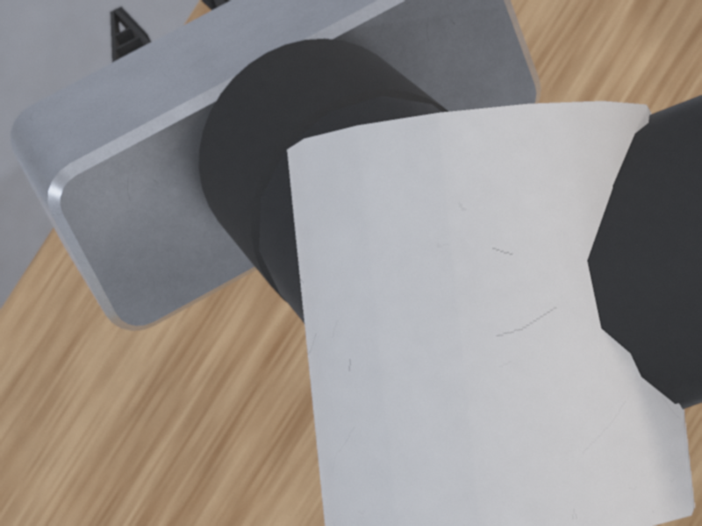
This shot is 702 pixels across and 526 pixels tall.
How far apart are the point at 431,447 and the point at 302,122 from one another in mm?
113

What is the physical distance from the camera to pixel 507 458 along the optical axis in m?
0.384

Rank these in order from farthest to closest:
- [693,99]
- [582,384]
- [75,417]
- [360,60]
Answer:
[75,417], [360,60], [693,99], [582,384]

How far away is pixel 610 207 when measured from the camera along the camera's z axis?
0.393m

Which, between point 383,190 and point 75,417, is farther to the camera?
point 75,417

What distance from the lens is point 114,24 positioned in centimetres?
64.9

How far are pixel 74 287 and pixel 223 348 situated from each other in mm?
65

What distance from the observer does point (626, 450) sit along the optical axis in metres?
0.390

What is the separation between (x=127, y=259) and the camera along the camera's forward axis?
20.55 inches

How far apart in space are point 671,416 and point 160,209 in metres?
0.172

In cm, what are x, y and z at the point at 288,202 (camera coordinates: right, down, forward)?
(-1.5, -1.4, 45.8)

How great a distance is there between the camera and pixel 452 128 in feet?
1.269

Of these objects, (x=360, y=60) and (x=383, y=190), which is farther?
(x=360, y=60)

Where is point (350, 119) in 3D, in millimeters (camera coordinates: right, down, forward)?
(0, -34, 462)

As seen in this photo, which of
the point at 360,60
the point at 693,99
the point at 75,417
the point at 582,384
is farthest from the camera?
the point at 75,417

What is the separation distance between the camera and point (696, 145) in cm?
39.3

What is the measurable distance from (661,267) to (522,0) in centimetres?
40.7

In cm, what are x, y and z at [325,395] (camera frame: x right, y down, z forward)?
(-0.5, 2.8, 41.0)

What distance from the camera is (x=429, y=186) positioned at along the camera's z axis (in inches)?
15.26

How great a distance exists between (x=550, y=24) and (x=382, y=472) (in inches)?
16.40

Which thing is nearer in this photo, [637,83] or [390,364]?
[390,364]

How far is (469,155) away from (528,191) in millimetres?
14

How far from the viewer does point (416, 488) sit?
389 mm
